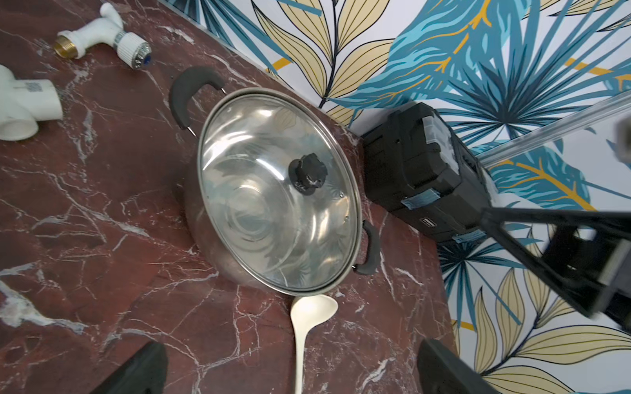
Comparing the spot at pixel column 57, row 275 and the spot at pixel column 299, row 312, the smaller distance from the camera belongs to the spot at pixel column 57, row 275.
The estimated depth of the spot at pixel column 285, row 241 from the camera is 44.6 cm.
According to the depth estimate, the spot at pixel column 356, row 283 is 54.1 cm from the camera.
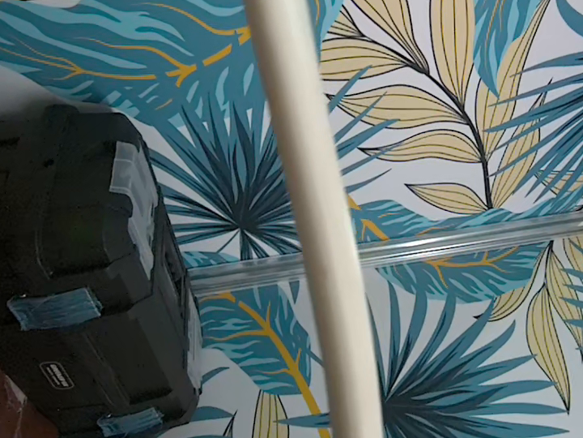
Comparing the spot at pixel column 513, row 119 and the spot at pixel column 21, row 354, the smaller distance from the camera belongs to the spot at pixel column 21, row 354.
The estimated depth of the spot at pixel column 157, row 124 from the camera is 72.0 cm.
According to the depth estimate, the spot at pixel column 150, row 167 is 68.0 cm from the camera.
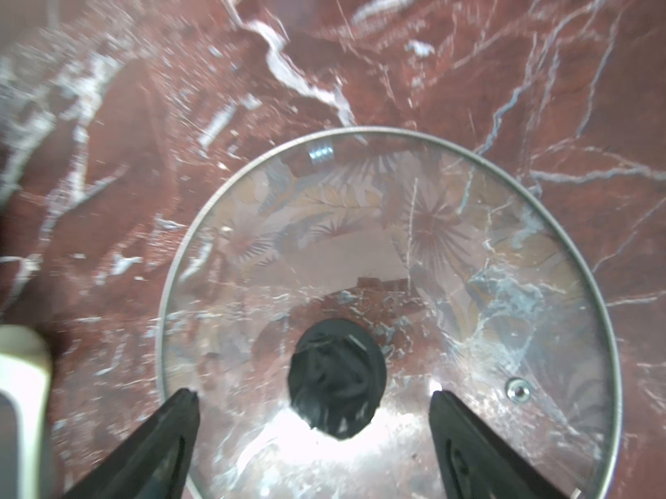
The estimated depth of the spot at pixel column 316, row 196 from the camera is 17.0 cm.
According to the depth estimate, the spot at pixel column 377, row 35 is 16.9 cm from the camera.
